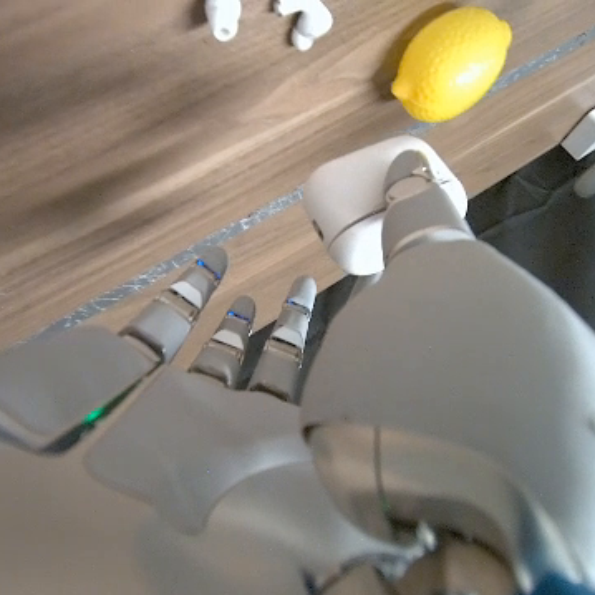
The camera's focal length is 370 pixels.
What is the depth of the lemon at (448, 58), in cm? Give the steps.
True size ≈ 5.7 cm
Edge pixels: (421, 31), (484, 94)
Size in the image = √((484 - 421)² + (94 - 31)²) = 89 px
Distance from the camera = focal length × true size / size in the image = 370 × 5.7 / 89 = 23.7 cm
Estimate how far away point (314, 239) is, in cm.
41.4
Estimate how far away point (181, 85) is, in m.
0.187
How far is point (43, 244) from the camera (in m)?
0.213
